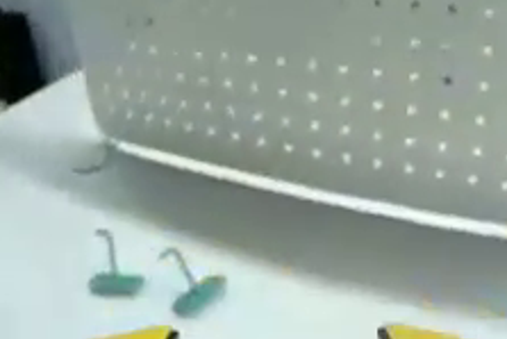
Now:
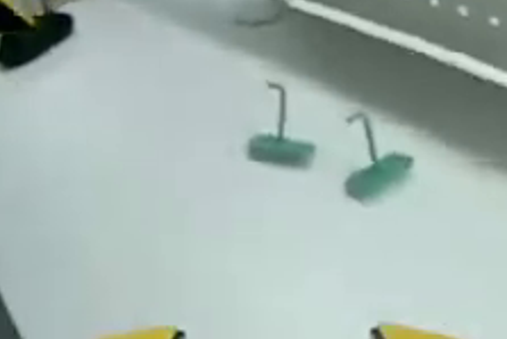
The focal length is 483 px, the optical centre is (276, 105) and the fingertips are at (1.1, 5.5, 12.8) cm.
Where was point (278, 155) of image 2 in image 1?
[114, 289]
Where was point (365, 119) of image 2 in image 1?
[177, 253]
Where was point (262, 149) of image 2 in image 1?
[100, 285]
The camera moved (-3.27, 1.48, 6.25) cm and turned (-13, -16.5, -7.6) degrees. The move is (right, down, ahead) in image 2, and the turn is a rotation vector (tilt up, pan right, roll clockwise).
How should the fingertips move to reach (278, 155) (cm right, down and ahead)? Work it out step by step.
In image 1: (114, 289)
Lens distortion: too large to triangulate
Estimated depth: about 30.8 cm
Right of the camera = (x - centre x) * depth / focal length = (278 - 276) * 30.8 / 483 = 0.1 cm
Down from the camera = (y - centre y) * depth / focal length = (155 - 105) * 30.8 / 483 = 3.2 cm
Offset = (right, down, depth) - fingertips = (0.1, 3.2, 30.8) - (1.1, 5.5, 12.8) = (-1.0, -2.3, 18.0) cm
Between the fingers? no
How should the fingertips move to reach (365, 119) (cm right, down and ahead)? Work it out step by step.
In image 1: (177, 253)
Lens distortion: too large to triangulate
Estimated depth: about 32.0 cm
Right of the camera = (x - centre x) * depth / focal length = (365 - 276) * 32.0 / 483 = 5.9 cm
Down from the camera = (y - centre y) * depth / focal length = (119 - 105) * 32.0 / 483 = 0.9 cm
Offset = (right, down, depth) - fingertips = (5.9, 0.9, 32.0) - (1.1, 5.5, 12.8) = (4.8, -4.6, 19.2) cm
Between the fingers? no
